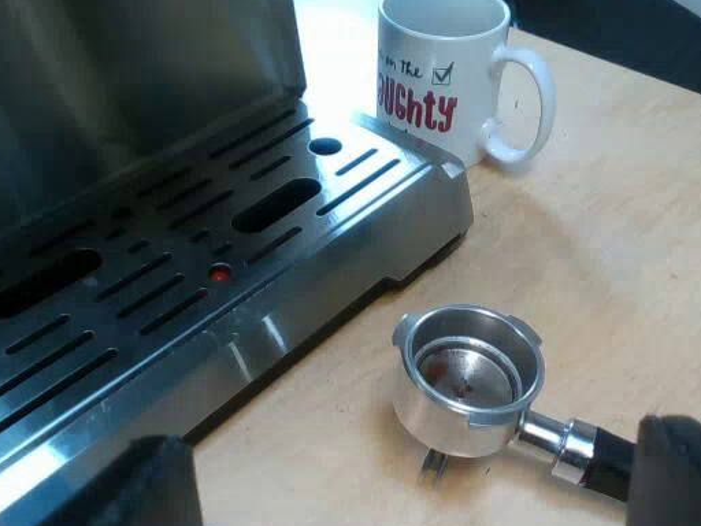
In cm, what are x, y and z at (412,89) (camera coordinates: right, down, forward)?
(3.8, -10.6, 51.5)

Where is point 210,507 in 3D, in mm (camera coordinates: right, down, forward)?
(-60, 105, 357)

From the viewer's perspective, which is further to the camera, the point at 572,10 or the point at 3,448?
the point at 572,10

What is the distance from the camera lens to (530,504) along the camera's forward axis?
358 millimetres

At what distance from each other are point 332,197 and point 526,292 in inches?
4.87

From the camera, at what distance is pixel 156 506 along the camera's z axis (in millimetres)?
100

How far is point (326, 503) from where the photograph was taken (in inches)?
14.12

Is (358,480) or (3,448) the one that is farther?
(358,480)

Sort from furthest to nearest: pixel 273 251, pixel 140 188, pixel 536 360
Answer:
1. pixel 140 188
2. pixel 273 251
3. pixel 536 360

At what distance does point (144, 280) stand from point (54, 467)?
0.101 m

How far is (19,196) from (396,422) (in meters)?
0.206

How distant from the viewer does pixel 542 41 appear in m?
0.701

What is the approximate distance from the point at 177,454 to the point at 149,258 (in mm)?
297

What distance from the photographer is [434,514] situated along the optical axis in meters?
0.354

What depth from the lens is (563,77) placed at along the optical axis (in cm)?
65.4

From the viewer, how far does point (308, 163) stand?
0.456 metres

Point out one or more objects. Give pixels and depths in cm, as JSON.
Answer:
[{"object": "white mug", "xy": [444, 69], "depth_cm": 50.0}, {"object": "dark chair", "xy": [615, 14], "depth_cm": 119.2}, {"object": "metal holder", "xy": [468, 380], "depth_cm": 35.3}]

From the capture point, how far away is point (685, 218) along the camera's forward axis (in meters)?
0.517
